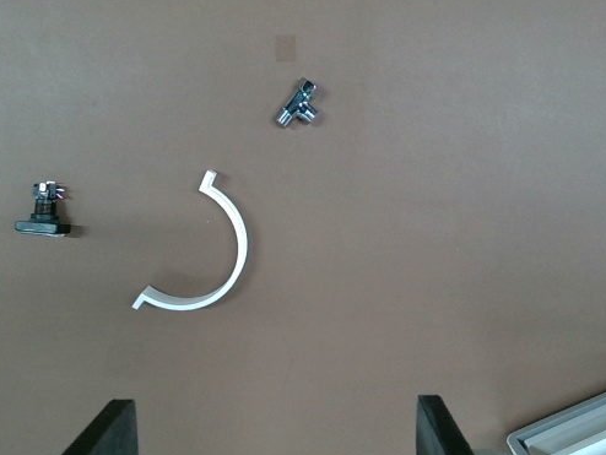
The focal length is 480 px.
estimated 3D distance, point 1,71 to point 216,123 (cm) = 25.9
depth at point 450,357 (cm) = 60.5
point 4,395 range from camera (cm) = 62.6
